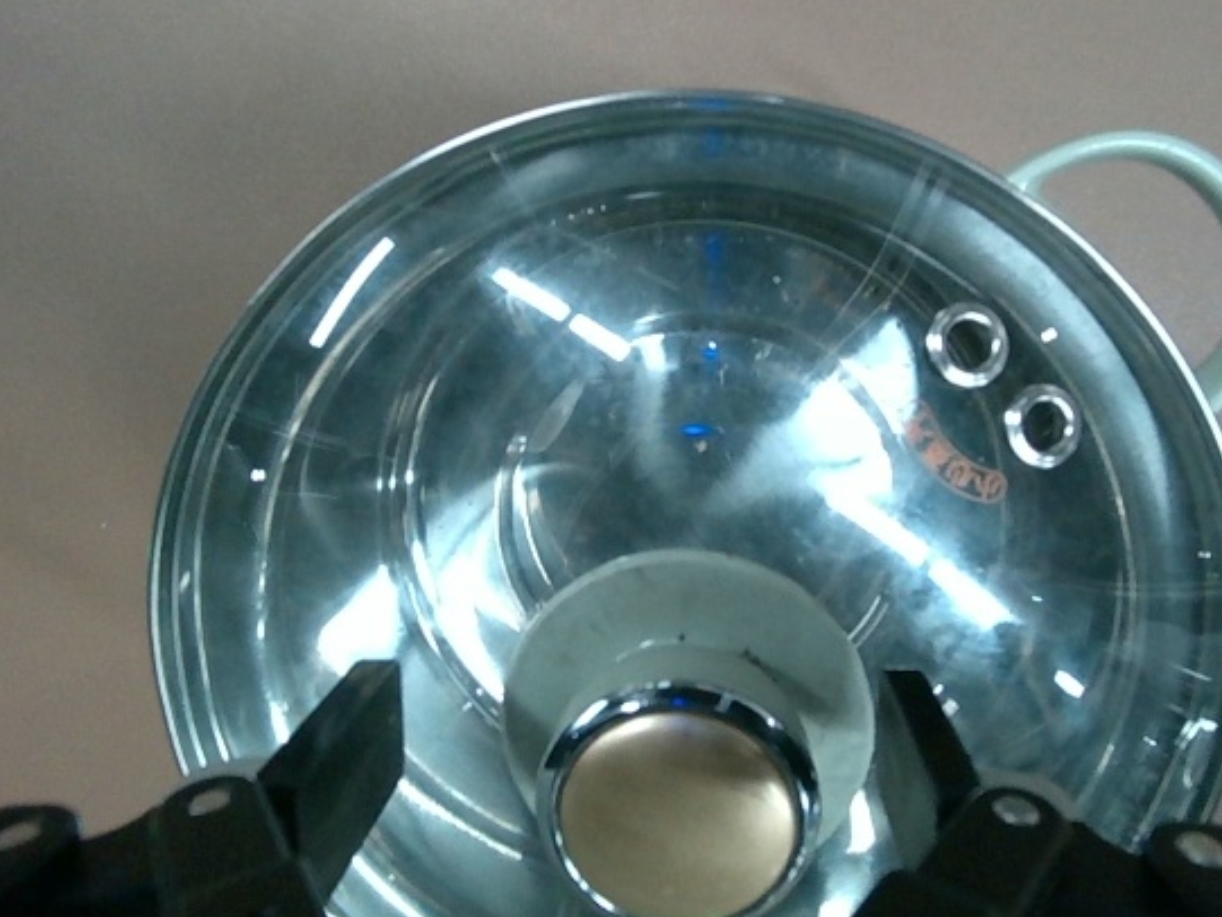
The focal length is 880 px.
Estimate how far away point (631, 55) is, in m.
0.294
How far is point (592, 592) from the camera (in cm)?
15.1
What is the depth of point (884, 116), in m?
0.294
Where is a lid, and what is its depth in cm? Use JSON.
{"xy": [766, 333], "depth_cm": 27.2}
